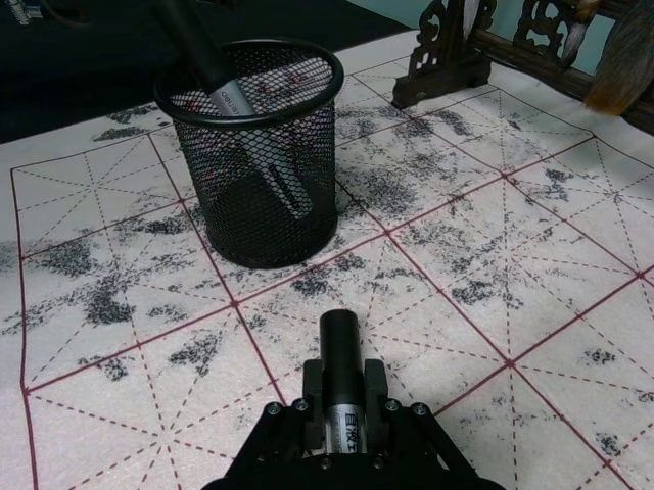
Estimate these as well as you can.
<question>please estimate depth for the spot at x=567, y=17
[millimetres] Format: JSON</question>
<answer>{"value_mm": 249}</answer>
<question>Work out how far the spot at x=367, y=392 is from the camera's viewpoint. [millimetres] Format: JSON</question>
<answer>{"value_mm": 150}</answer>
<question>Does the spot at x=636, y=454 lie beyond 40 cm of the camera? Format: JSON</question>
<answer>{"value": false}</answer>
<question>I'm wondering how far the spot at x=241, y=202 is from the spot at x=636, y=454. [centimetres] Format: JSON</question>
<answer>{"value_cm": 20.3}</answer>
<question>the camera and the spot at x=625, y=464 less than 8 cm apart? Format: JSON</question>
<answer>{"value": false}</answer>
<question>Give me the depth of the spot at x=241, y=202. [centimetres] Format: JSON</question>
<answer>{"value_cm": 20.1}</answer>
